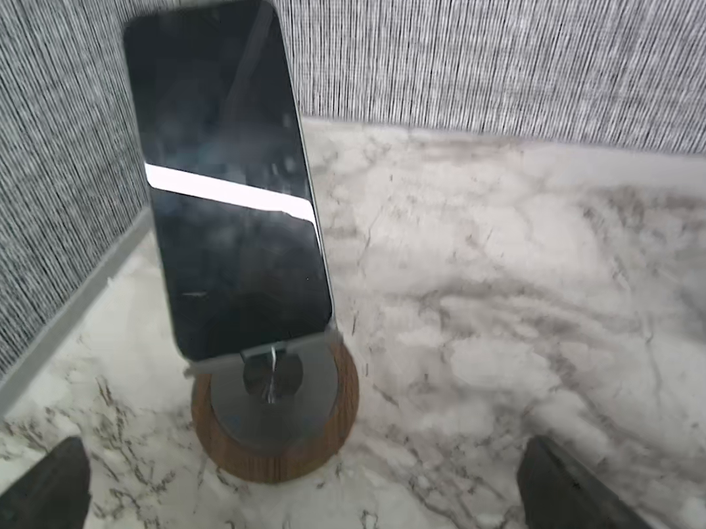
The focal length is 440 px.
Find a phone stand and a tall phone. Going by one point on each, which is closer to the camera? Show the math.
Phone stand: at (275, 404), depth: about 23.6 cm
Tall phone: at (210, 75), depth: about 19.4 cm
Comparison: 19.4 < 23.6
Answer: tall phone
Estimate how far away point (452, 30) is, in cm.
44.2
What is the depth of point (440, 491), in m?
0.210
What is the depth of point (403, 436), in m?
0.230
